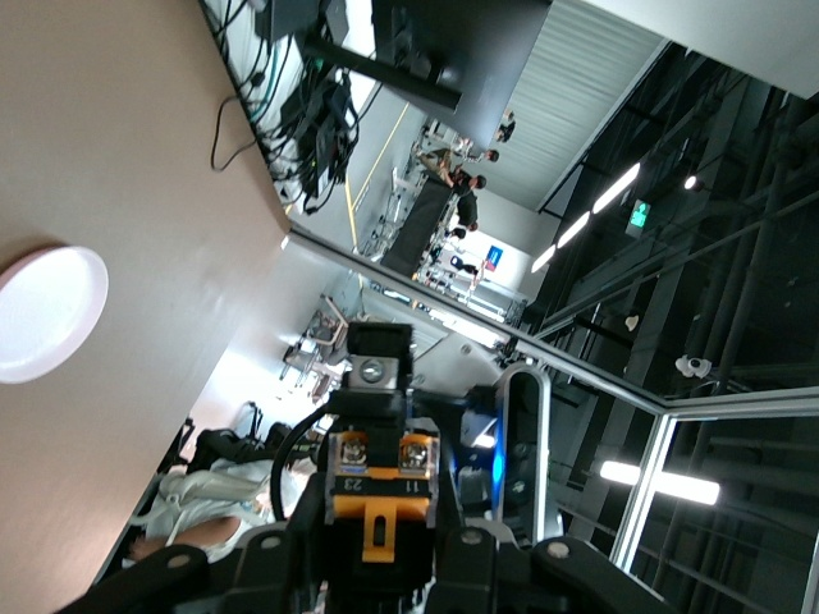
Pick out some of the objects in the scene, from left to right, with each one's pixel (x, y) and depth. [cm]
white round plate: [51, 299], 62.0 cm
black cable bundle: [315, 83], 102.0 cm
black monitor: [461, 63], 96.2 cm

